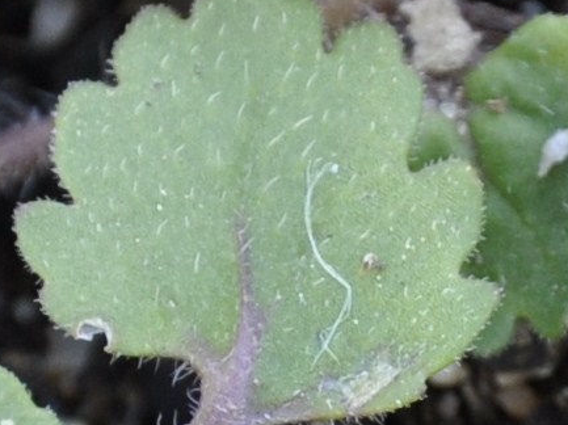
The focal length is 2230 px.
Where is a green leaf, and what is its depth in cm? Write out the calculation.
Location: (261, 205)
Edges: (84, 83), (462, 350)
Size in pixels = √((462 - 84)² + (350 - 83)²) = 463 px
Actual size ≈ 1.4 cm
Distance = focal length × actual size / size in pixels = 2230 × 1.4 / 463 = 6.7 cm
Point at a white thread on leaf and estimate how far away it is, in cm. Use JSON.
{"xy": [320, 260], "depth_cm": 6.8}
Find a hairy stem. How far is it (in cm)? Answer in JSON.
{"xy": [214, 408], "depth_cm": 6.8}
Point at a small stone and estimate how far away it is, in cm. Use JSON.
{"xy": [440, 33], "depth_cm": 7.6}
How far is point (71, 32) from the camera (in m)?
0.084
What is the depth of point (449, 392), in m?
0.080
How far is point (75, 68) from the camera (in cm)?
8.3
